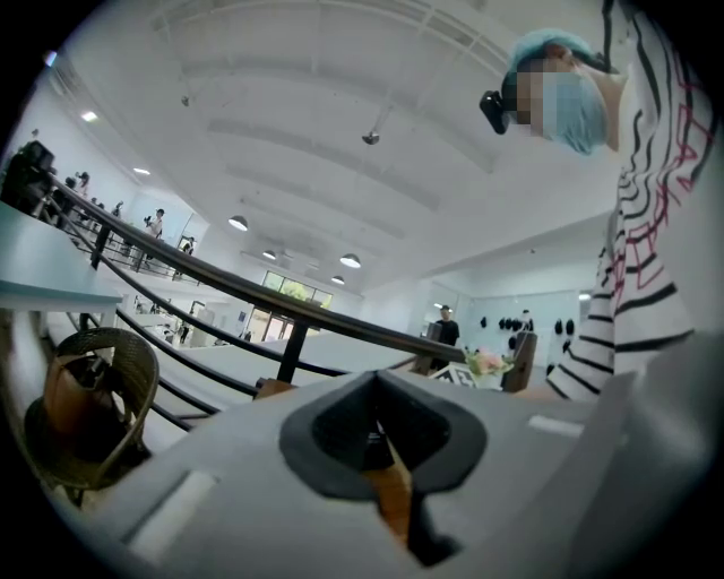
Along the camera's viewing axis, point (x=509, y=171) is 6 feet out.
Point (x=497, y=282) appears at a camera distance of 14 feet.
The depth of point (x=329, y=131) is 9 feet.
